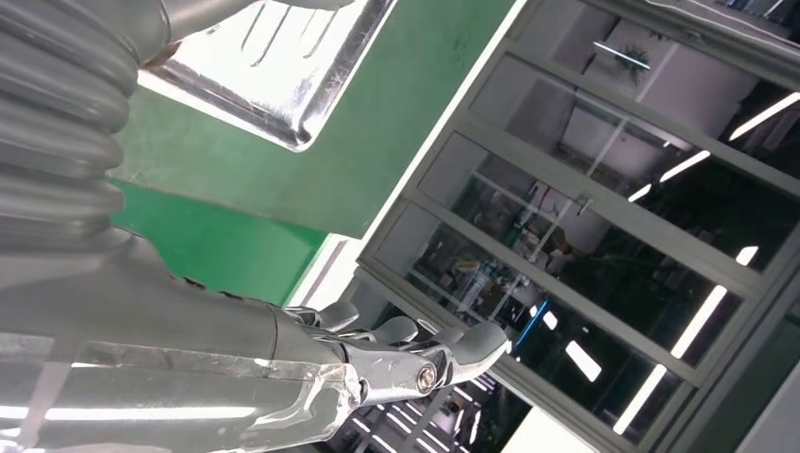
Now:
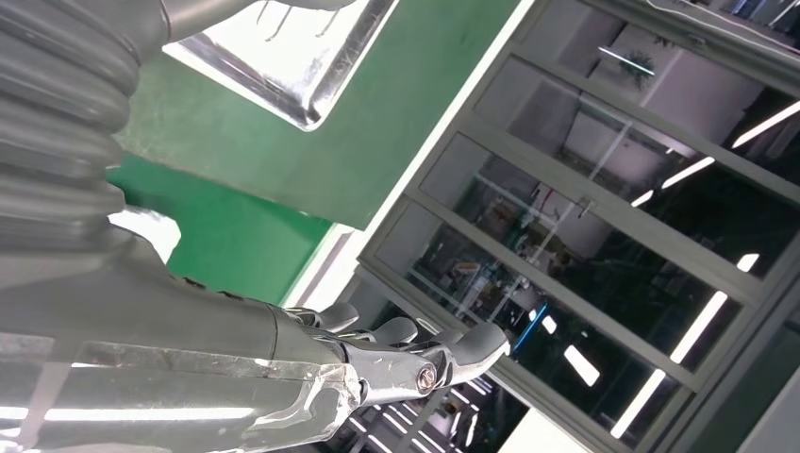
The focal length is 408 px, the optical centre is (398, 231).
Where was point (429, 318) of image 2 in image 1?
[429, 318]
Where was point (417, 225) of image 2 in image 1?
[415, 225]
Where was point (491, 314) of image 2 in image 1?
[493, 312]
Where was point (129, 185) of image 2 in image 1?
hidden
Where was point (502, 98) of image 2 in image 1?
[498, 96]
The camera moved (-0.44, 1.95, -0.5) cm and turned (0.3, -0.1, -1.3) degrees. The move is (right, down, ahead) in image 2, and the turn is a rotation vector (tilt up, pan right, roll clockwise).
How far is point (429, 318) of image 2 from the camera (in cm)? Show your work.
Same point in image 1: (429, 318)
Lens distortion: small
Corrected for the turn = (429, 318) rotated by (-0.3, 0.1, 1.3) degrees = (428, 321)
Shift in y = 321 − 318 = 3 px, too small to triangulate
Estimated depth ≈ 268.3 cm
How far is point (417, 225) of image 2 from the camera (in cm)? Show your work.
Same point in image 1: (415, 225)
Lens distortion: small
Corrected for the turn = (415, 225) rotated by (-0.3, 0.1, 1.3) degrees = (416, 228)
Shift in y = 228 − 225 = 3 px, too small to triangulate
Estimated depth ≈ 288.4 cm
